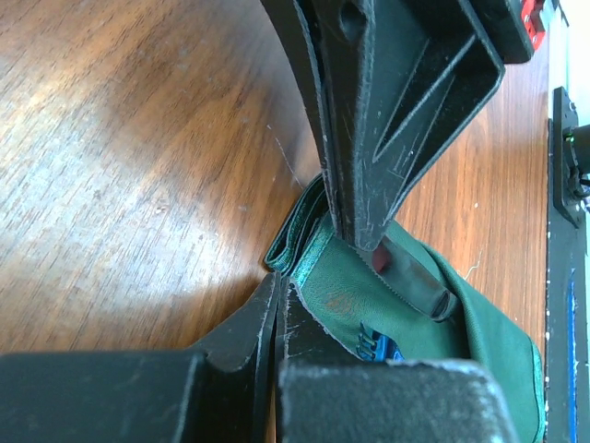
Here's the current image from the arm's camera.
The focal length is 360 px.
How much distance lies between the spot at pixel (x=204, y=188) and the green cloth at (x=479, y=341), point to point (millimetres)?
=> about 183 mm
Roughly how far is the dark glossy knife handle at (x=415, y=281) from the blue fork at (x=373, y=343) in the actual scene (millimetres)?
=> about 38 mm
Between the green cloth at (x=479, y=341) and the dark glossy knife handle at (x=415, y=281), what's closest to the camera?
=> the dark glossy knife handle
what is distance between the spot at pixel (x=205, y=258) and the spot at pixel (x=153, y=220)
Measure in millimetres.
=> about 24 mm
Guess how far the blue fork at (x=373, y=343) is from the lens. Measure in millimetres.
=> about 179 mm
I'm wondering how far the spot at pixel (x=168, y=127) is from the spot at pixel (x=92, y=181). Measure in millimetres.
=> about 35 mm
